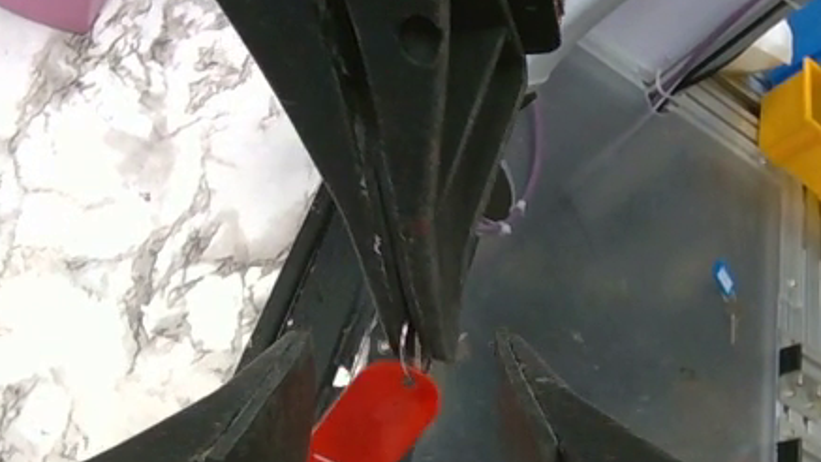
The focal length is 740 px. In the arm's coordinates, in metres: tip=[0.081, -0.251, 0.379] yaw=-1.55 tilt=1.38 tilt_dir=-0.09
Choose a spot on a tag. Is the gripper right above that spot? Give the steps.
Tag: pixel (386, 408)
Spot straight below the gripper: (353, 386)
Gap right in the picture ≈ 0.009 m
Gap up in the picture ≈ -0.003 m
Picture right, in the arm's axes = (cos(yaw), sin(yaw)) = (cos(-1.55), sin(-1.55)) = (0.021, -1.000)
Picture up, in the arm's axes = (-sin(yaw), cos(yaw)) = (1.000, 0.021)
Move = gap right × picture right + gap up × picture up = 0.009 × (0.021, -1.000) + (-0.003) × (1.000, 0.021) = (-0.003, -0.009) m
Goal = tip + move = (0.081, -0.251) + (-0.003, -0.009) = (0.078, -0.260) m
Distance to move = √((-0.003)² + (-0.009)²) = 0.009 m
Lined up (within 0.02 m)? 0.009 < 0.02, so yes
